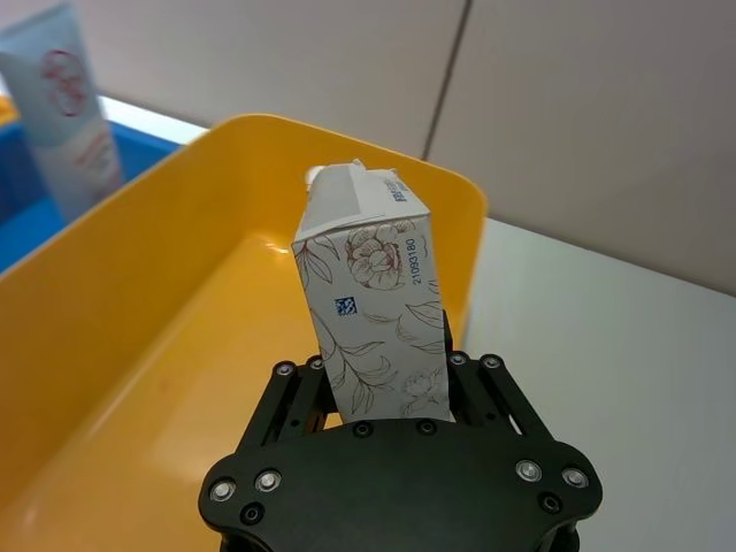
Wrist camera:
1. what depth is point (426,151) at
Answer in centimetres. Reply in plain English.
Roughly 39.8 centimeters.
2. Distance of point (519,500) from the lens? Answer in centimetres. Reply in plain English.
It's roughly 10.0 centimeters from the lens.
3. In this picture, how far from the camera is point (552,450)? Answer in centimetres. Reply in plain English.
Somewhere near 11.2 centimeters.
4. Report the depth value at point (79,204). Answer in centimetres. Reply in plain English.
Point (79,204) sits about 29.2 centimeters away.
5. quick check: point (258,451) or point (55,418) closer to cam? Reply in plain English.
Looks like point (258,451).
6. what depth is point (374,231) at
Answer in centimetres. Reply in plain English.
Estimated at 11.5 centimeters.
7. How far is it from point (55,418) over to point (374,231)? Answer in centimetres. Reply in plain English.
Around 21.1 centimeters, point to point.
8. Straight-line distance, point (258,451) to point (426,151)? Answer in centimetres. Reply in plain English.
33.1 centimeters or so.
